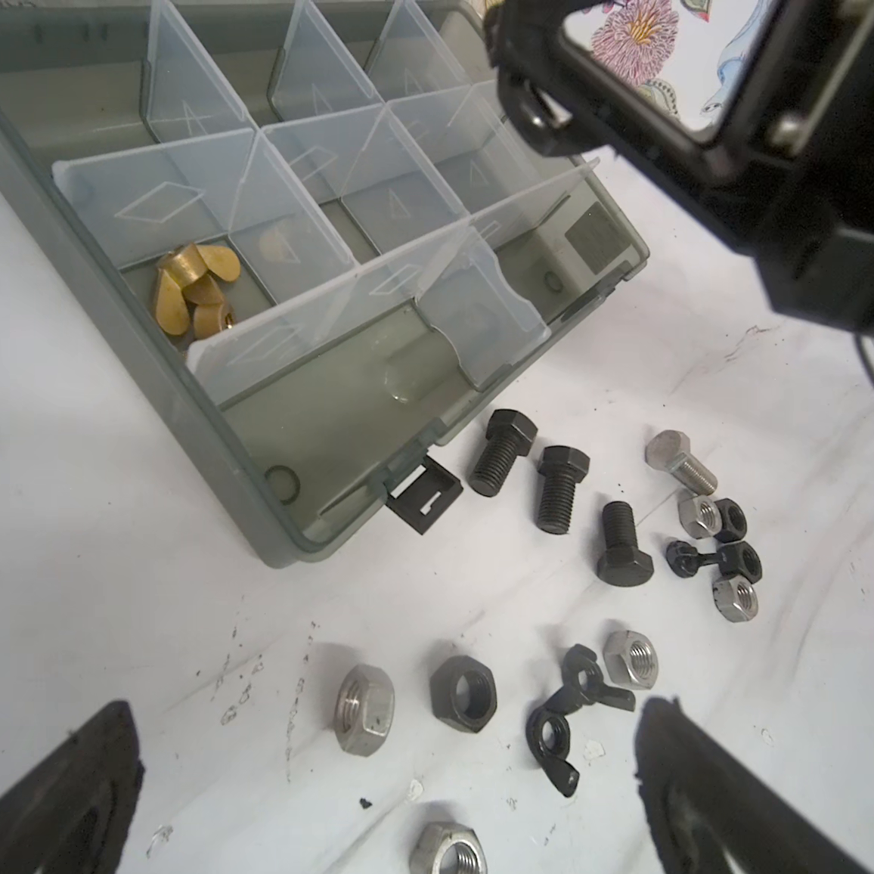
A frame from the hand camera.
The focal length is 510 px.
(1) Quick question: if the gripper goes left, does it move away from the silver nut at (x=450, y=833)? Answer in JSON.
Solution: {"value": true}
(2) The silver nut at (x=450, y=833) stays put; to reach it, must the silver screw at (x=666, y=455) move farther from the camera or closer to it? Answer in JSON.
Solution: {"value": "closer"}
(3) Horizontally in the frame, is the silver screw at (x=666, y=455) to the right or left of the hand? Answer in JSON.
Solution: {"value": "right"}
